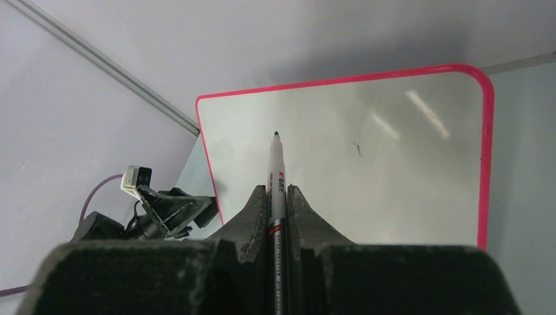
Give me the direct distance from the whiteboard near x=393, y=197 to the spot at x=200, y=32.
20.4 inches

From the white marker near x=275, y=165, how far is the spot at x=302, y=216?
1.8 inches

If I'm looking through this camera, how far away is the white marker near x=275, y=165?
5.5 inches

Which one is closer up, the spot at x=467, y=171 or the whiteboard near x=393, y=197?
the spot at x=467, y=171

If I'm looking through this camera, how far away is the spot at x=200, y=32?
23.0 inches

